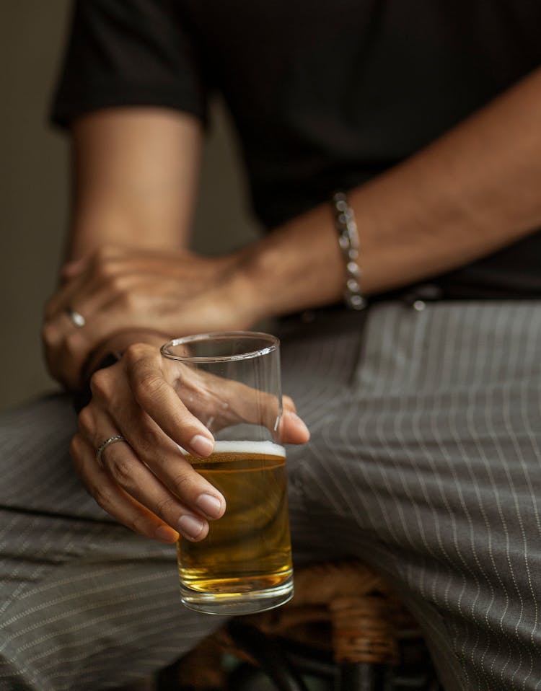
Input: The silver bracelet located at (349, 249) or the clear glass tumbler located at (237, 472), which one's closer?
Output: The clear glass tumbler
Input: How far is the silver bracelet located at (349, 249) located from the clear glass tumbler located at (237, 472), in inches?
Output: 10.2 in
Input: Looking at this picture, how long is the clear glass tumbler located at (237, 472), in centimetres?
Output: 13.1 cm
